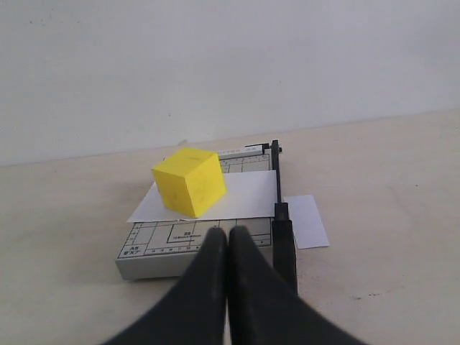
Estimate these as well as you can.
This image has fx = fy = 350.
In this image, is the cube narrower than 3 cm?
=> No.
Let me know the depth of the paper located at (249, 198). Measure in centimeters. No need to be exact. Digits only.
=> 45
